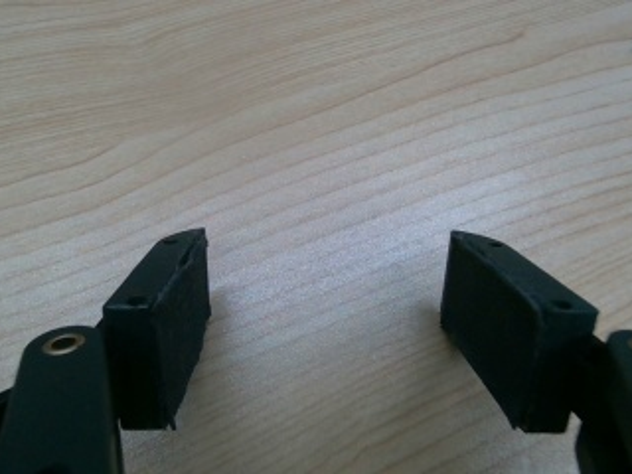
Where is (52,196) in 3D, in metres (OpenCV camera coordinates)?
(-0.078, -0.012, 0.120)

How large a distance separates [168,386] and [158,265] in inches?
0.82

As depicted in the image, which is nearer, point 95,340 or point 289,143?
point 95,340

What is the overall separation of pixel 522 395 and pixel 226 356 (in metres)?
0.062

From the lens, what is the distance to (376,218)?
0.123 meters

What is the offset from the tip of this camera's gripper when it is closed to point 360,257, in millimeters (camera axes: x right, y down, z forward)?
(11, -2, 3)

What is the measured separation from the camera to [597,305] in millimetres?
114

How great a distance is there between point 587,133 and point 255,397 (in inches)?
5.25

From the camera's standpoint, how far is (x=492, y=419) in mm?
98

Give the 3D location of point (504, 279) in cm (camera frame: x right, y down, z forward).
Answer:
(3.1, 0.7, 7.4)

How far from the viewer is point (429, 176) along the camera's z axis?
5.21 inches

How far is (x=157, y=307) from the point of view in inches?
2.49

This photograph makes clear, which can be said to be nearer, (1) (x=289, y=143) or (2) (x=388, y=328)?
(2) (x=388, y=328)

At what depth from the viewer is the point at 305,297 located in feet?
0.360

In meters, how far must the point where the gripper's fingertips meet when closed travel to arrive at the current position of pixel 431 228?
0.034

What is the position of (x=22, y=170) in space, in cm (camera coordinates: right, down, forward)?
(-9.0, -2.0, 12.4)

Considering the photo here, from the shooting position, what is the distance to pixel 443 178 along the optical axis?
13.2cm

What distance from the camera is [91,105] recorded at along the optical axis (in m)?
0.140

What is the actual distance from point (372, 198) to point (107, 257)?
7.6 centimetres

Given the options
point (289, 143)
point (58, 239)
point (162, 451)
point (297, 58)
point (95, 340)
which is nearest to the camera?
point (95, 340)

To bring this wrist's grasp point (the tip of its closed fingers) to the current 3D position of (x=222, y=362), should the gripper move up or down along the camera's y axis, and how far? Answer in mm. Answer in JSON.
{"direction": "down", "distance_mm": 22}

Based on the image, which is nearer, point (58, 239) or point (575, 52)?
point (58, 239)

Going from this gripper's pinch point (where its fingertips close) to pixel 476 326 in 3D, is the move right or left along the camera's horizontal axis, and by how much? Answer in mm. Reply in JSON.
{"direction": "right", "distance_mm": 29}

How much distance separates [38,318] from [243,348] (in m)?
0.052

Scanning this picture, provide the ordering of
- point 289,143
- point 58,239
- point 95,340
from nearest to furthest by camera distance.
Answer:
1. point 95,340
2. point 58,239
3. point 289,143

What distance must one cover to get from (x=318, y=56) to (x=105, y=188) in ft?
0.295

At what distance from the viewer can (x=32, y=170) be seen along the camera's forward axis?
124mm
